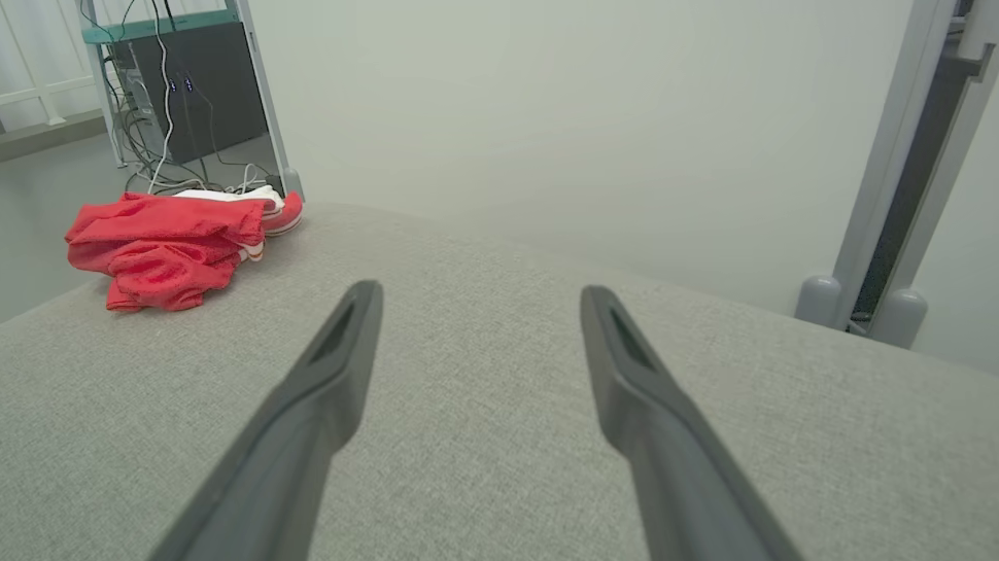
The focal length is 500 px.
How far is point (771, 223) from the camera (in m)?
0.603
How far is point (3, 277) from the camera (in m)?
1.392
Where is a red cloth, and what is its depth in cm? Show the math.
Location: (161, 241)
Edge pixels: (68, 248), (240, 257)
Apparent size = √((240 − 68)² + (257 − 248)²) = 172 px
True size ≈ 13.7 cm
Distance from the camera = focal length × true size ÷ apparent size = 500 × 13.7 ÷ 172 = 39.8 cm
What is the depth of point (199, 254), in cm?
38.9
